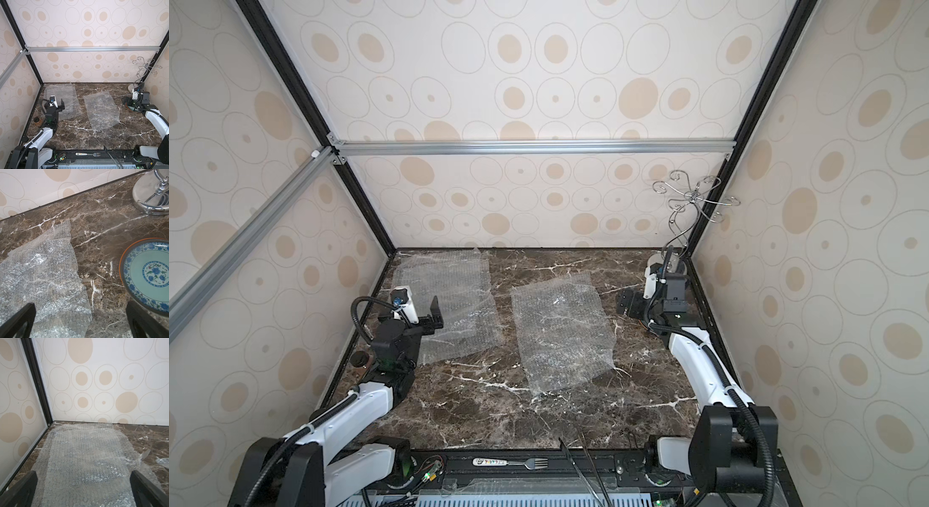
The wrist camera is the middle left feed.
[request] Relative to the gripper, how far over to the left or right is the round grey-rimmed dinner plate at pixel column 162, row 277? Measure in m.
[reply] right: 0.175
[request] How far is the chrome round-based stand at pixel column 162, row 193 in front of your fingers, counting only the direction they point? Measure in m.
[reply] 0.242
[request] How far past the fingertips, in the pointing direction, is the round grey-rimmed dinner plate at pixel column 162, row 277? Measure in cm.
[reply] 9.9
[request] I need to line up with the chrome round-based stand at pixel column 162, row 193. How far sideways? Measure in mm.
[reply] right: 225
